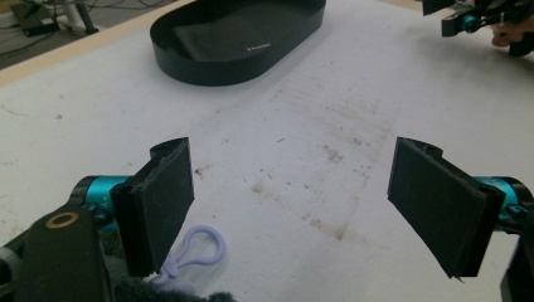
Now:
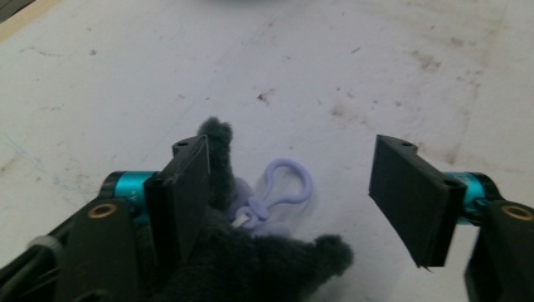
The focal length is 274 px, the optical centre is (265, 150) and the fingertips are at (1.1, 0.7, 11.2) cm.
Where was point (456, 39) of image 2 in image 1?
[356, 140]
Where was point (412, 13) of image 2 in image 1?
[328, 115]
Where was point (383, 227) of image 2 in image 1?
[279, 289]
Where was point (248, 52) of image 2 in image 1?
[195, 132]
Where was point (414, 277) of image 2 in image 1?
out of view
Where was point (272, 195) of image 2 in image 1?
[188, 256]
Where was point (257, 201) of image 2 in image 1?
[171, 261]
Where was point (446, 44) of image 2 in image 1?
[349, 143]
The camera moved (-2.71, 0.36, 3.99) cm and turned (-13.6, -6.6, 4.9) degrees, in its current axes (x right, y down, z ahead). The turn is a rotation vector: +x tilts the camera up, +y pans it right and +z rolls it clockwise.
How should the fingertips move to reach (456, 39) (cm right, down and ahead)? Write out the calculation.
Match in image 1: (356, 140)
Lens distortion: small
Corrected for the turn = (356, 140) rotated by (13.6, 6.6, -4.9) degrees = (393, 61)
Disparity in x = 393 − 456 = -63 px
Pixels from centre = 393 − 265 = 128 px
Depth = (focal length × move right − pixels from centre × move ahead) / disparity = (274 × (-2.71) − 128 × 3.99) / (-63) = (-742.54 − 510.72) / (-63) = -1253.26 / (-63) = 19.9 cm
Right of the camera ≈ 14.1 cm
Down from the camera ≈ -8.1 cm
Offset = (right, down, depth) − fingertips = (14.1, -8.1, 19.9) − (1.1, 0.7, 11.2) = (13.0, -8.8, 8.7) cm
Between the fingers? no
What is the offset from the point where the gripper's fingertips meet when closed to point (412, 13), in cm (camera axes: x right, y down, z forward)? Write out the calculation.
Match in image 1: (328, 115)
Lens distortion: small
Corrected for the turn = (328, 115) rotated by (13.6, 6.6, -4.9) degrees = (361, 36)
Disparity in x = 361 − 412 = -51 px
Pixels from centre = 361 − 265 = 96 px
Depth = (focal length × move right − pixels from centre × move ahead) / disparity = (274 × (-2.71) − 96 × 3.99) / (-51) = (-742.54 − 383.04) / (-51) = -1125.58 / (-51) = 22.1 cm
Right of the camera ≈ 11.9 cm
Down from the camera ≈ -11.2 cm
Offset = (right, down, depth) − fingertips = (11.9, -11.2, 22.1) − (1.1, 0.7, 11.2) = (10.8, -11.9, 10.9) cm
Between the fingers? no
